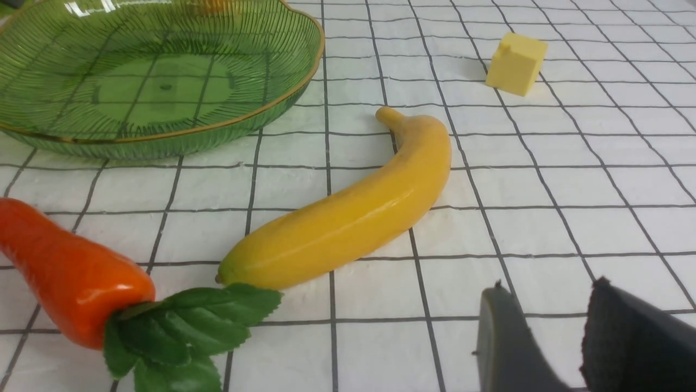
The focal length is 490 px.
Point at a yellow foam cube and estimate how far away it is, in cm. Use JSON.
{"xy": [515, 62], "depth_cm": 39.8}
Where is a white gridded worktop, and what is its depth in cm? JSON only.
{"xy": [570, 180], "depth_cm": 33.8}
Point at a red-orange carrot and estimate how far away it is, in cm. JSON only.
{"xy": [64, 278], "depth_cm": 21.2}
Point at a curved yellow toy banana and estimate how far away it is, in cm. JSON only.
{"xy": [348, 212], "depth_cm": 25.4}
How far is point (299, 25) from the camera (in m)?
0.417
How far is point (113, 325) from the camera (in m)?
0.206
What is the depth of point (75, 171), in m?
0.322
